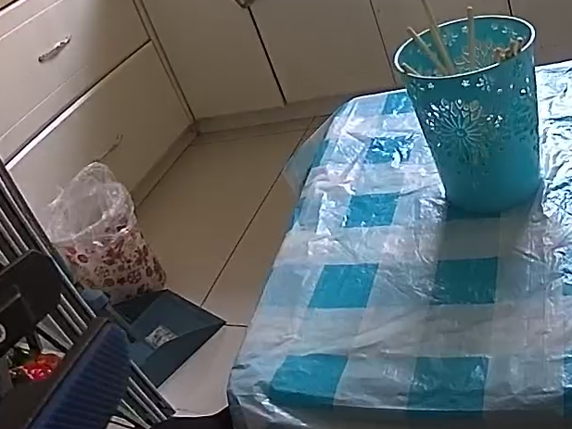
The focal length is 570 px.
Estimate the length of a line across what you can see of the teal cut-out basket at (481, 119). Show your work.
Physical size: about 19.1 cm
Opposite edges: (454, 21), (524, 200)
Apparent size = sqrt((524 - 454)^2 + (200 - 21)^2) = 192 px
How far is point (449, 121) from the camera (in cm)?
49.1
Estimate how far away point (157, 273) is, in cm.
128.8
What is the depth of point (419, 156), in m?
0.66
